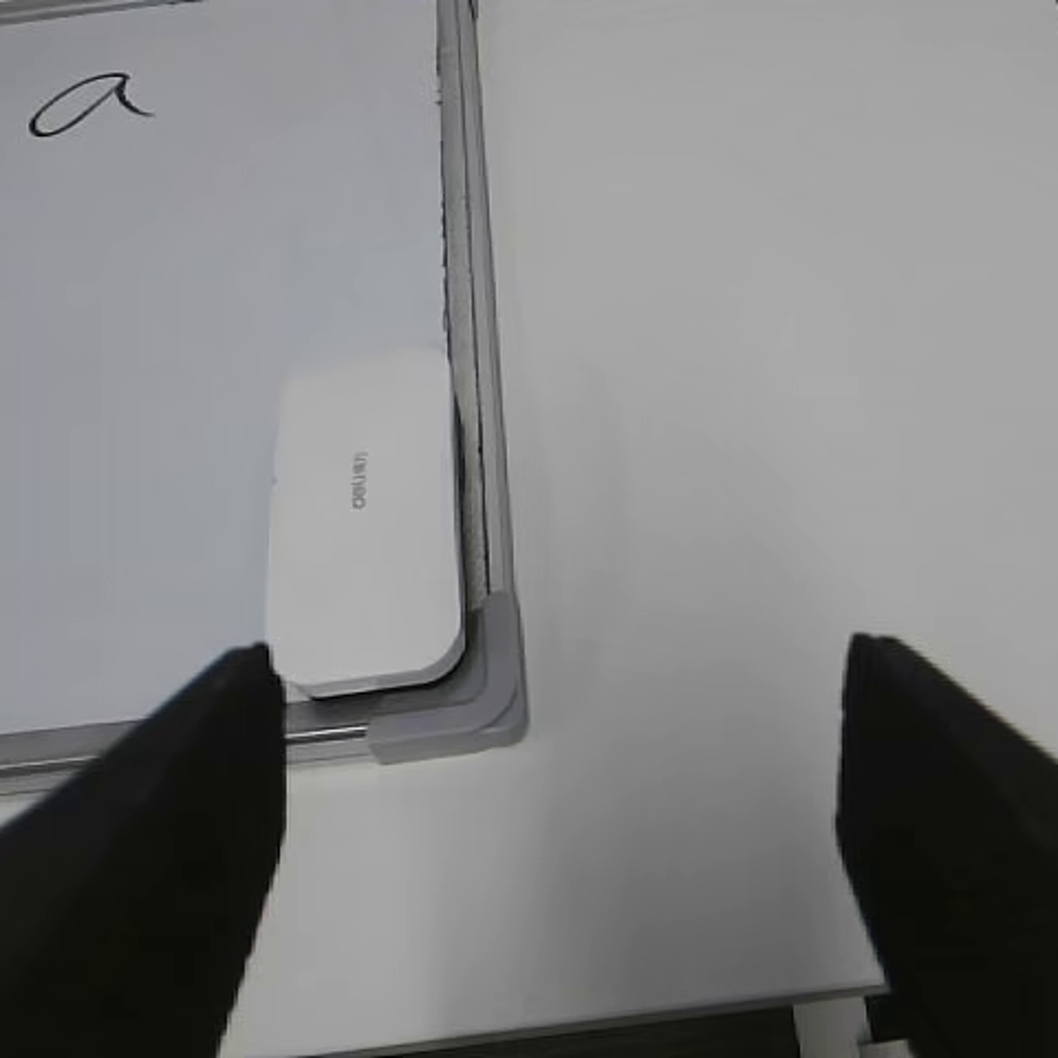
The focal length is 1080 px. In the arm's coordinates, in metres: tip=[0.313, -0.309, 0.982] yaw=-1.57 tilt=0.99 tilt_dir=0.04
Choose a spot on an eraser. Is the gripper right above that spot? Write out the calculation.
Eraser: pixel (369, 530)
Where the gripper would land: (593, 992)
Error right in the picture ≈ -0.068 m
Error up in the picture ≈ 0.136 m
Picture right, in the arm's axes = (cos(yaw), sin(yaw)) = (cos(-1.57), sin(-1.57)) = (0.001, -1.000)
Picture up, in the arm's axes = (-sin(yaw), cos(yaw)) = (1.000, 0.001)
Move = error right · picture right + error up · picture up = -0.068 · (0.001, -1.000) + 0.136 · (1.000, 0.001) = (0.136, 0.068) m
Goal = tip + move = (0.313, -0.309) + (0.136, 0.068) = (0.449, -0.241) m
Distance to move = √(0.136² + 0.068²) = 0.152 m
Lined up (within 0.02 m)? 0.152 ≥ 0.02, so no
